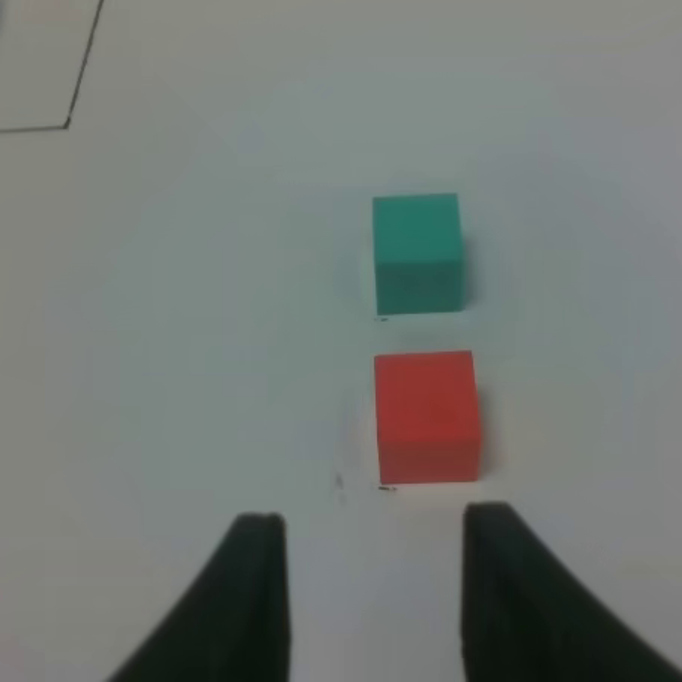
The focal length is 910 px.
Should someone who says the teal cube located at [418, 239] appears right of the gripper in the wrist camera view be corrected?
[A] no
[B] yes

[A] no

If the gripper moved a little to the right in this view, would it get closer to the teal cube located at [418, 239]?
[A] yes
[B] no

[A] yes

